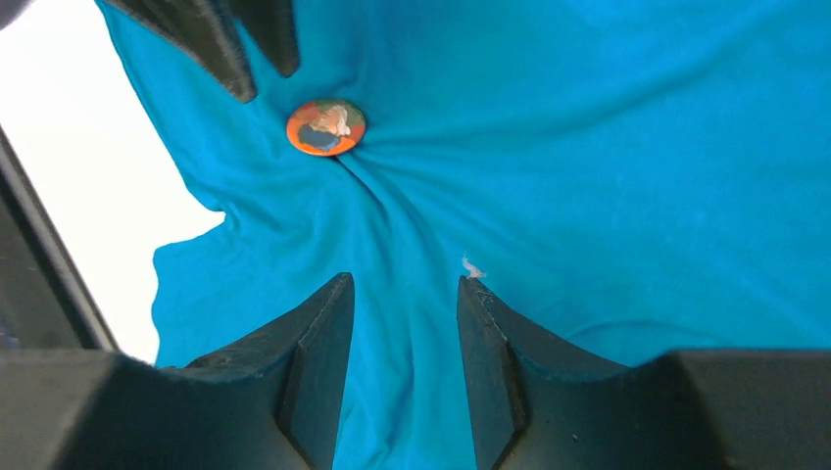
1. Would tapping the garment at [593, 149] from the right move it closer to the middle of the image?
yes
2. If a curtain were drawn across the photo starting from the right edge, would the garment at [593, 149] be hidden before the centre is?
yes
